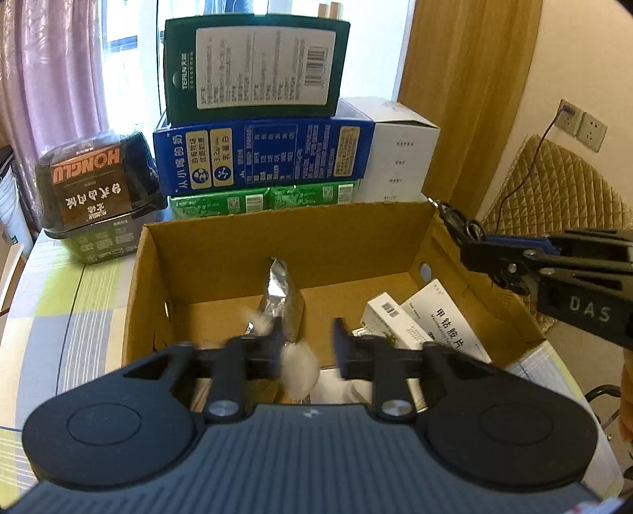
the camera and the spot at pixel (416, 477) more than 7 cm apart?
no
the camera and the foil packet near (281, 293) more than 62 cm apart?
no
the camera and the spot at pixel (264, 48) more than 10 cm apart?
yes
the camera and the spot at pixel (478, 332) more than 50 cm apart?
no
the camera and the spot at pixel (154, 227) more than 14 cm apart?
yes
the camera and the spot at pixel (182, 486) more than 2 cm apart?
yes
